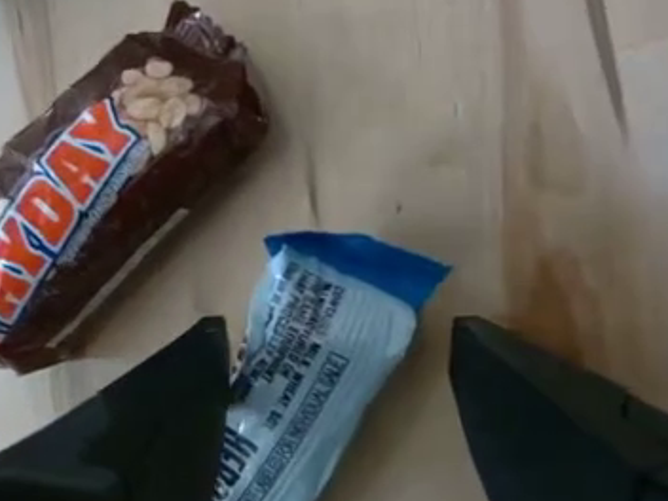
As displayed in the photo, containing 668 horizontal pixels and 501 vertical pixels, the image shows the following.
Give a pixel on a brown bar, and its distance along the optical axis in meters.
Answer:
(95, 202), 0.110 meters

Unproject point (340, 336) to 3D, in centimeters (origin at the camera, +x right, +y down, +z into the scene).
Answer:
(0.1, 1.4, 9.9)

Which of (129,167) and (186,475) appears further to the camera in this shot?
(129,167)

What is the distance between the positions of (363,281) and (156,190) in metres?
0.043

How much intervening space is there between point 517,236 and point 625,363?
26mm

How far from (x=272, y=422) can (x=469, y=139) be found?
0.196 ft

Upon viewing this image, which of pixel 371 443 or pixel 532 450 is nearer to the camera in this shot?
pixel 532 450

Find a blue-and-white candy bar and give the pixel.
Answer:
[312,386]

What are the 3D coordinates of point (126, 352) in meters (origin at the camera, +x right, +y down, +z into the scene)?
(-0.048, 0.023, 0.137)

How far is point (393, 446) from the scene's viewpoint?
0.115 metres

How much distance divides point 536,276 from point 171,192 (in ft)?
0.218

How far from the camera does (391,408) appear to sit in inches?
4.54

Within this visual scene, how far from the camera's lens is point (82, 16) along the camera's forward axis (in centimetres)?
14.3

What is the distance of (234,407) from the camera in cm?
10.2

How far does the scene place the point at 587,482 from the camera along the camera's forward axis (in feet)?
0.227

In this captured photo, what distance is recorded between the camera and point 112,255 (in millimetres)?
116

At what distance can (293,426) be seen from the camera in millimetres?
101

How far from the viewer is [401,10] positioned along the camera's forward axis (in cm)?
11.5
